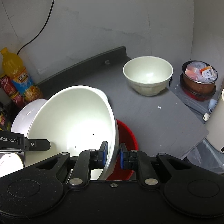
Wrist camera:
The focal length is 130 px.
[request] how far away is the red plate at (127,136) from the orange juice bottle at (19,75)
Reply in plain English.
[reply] The actual distance between the orange juice bottle at (19,75) and the red plate at (127,136) is close to 422 millimeters.
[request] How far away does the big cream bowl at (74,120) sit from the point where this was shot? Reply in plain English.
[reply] The estimated depth of the big cream bowl at (74,120) from the camera is 190 millimeters.
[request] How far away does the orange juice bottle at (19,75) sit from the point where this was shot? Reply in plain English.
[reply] The orange juice bottle at (19,75) appears at a camera distance of 360 millimeters.
